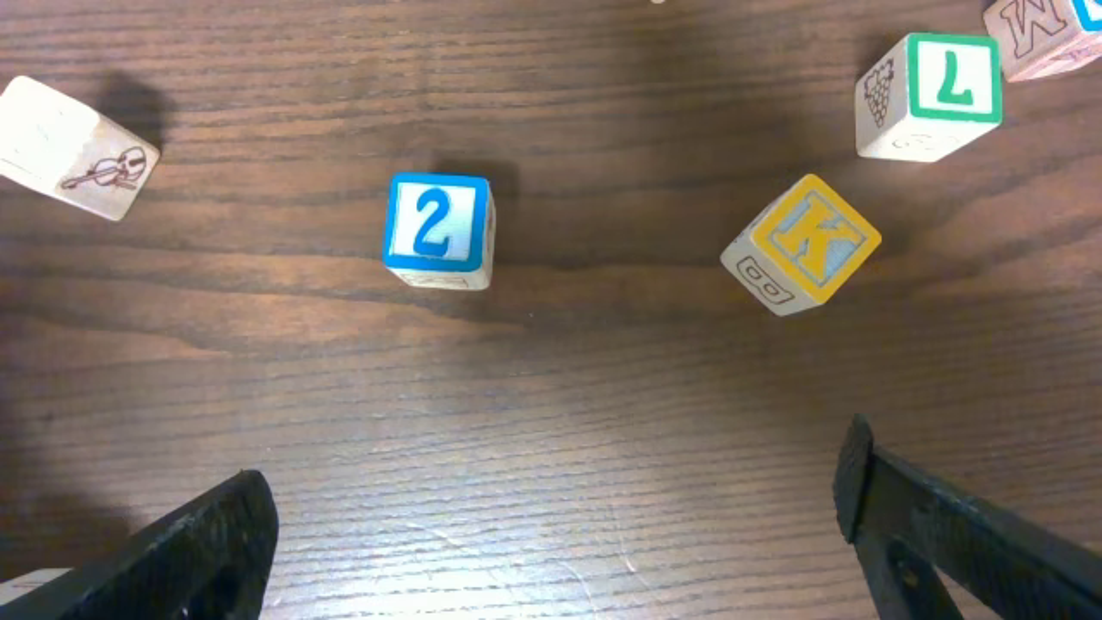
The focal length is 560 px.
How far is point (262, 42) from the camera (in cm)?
20.8
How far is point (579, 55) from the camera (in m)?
0.209
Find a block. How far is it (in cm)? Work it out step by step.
Location: (801, 248)
Edge pixels: (757, 295), (845, 201)
Size in the image = √((845 − 757)² + (295 − 201)²) = 129 px
True size ≈ 3.9 cm
Distance = focal length × true size / size in the image = 560 × 3.9 / 129 = 16.9 cm
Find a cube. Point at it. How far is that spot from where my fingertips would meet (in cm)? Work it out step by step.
Where the fingertips would meet: pixel (544, 513), depth ≈ 9.5 cm
Cube: pixel (438, 243), depth ≈ 16.6 cm
Forward = object depth − fingertip depth = 16.6 − 9.5 = 7.1 cm
Right of the fingertips ≈ -3.2 cm
Down from the fingertips ≈ -5.4 cm
Straight-line distance = √(forward² + right² + down²) = √(7.1² + (-3.2)² + (-5.4)²) = 9.5 cm
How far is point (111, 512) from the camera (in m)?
0.183
